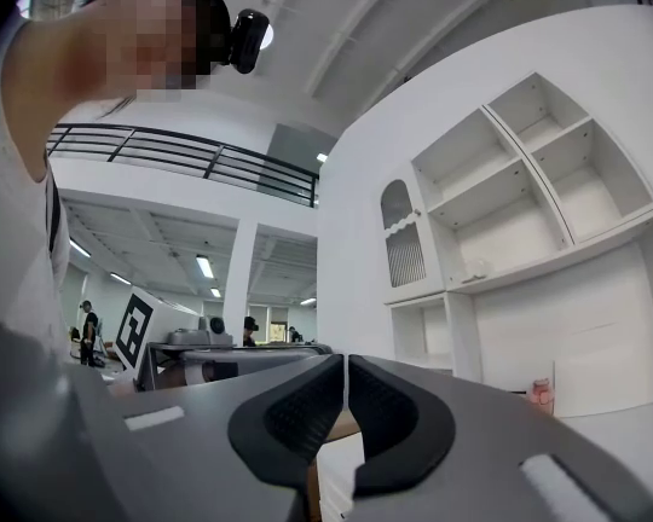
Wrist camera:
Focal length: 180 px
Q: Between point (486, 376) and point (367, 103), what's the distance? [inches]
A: Approx. 177.0 in
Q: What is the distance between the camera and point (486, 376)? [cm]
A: Approx. 49.0 cm
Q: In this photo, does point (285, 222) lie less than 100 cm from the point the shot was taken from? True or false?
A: False
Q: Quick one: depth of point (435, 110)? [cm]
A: Approx. 91.9 cm
